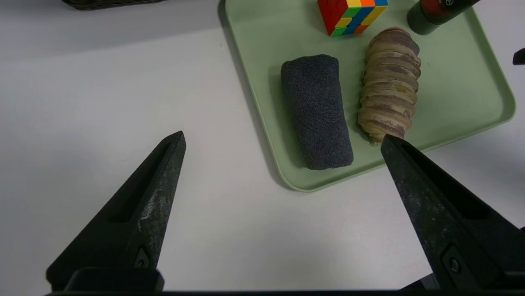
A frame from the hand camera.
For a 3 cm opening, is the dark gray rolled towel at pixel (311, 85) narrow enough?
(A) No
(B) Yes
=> (A) No
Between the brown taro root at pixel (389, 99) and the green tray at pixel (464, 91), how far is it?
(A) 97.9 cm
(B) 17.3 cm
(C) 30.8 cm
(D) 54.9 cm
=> (B) 17.3 cm
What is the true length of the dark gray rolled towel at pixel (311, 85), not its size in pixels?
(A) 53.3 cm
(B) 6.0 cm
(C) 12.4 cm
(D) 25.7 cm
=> (C) 12.4 cm
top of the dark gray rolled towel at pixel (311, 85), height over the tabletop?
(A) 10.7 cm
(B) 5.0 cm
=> (B) 5.0 cm
